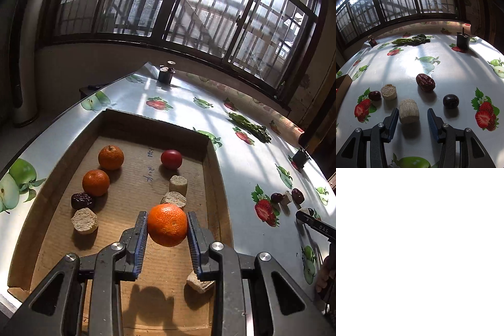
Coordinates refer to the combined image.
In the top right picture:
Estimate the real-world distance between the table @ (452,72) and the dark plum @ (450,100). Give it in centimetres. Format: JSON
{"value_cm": 9.1}
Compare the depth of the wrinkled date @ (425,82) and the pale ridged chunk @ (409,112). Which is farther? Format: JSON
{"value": "wrinkled date"}
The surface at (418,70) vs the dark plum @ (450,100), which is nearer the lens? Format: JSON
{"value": "dark plum @ (450,100)"}
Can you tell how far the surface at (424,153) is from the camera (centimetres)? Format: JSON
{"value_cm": 8.2}
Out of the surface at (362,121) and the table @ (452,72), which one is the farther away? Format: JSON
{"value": "table @ (452,72)"}
